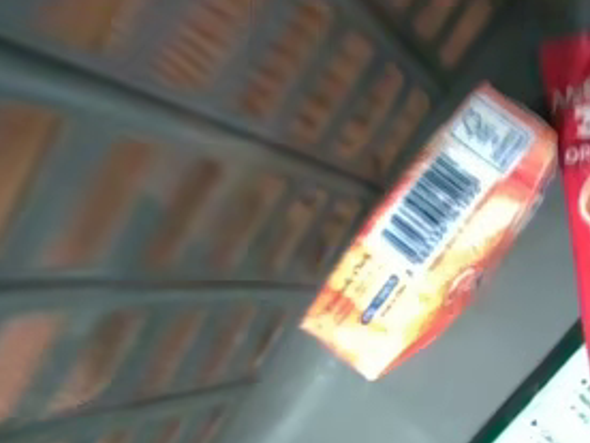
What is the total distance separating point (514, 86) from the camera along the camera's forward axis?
0.663ft

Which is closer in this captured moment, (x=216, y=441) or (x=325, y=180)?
(x=325, y=180)

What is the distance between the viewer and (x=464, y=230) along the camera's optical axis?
16.4cm

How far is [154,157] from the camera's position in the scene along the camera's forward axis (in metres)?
0.122

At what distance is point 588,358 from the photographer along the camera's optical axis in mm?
183

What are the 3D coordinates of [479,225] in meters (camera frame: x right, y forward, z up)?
(0.045, 0.165, -0.001)

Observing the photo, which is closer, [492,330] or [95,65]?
[95,65]

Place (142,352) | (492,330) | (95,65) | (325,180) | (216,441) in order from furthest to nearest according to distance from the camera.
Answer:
(216,441) > (492,330) > (325,180) > (142,352) > (95,65)

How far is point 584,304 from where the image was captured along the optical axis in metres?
0.184

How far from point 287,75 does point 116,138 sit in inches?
1.55

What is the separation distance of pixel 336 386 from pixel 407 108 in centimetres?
9.7

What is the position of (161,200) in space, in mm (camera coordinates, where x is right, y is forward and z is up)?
(-24, 131, 4)

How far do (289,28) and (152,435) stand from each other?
11.4 centimetres

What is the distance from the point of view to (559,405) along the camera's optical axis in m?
0.191

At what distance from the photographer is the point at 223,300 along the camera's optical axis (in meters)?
0.175

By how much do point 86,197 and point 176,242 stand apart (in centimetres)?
3.0

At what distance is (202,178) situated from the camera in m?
0.138

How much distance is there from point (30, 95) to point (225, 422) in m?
0.155

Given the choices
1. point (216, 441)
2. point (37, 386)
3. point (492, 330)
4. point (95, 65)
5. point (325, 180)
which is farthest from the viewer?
point (216, 441)

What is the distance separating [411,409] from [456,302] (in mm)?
52

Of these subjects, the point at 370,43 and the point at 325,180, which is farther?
the point at 325,180

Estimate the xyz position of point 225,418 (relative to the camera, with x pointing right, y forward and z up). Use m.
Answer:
(-0.022, 0.226, -0.063)

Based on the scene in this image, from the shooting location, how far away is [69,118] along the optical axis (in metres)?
0.103
